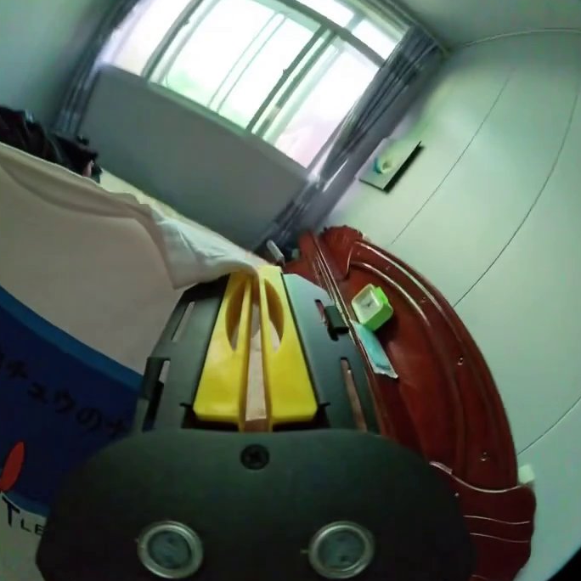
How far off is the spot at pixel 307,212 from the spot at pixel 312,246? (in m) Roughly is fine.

0.65 m

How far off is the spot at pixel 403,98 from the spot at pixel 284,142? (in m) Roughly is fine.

1.29 m

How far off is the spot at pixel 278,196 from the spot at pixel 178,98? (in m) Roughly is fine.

1.30 m

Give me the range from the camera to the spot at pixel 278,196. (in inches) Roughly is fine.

82 in

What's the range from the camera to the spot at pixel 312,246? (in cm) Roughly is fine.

167 cm

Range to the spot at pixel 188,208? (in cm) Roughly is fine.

195 cm

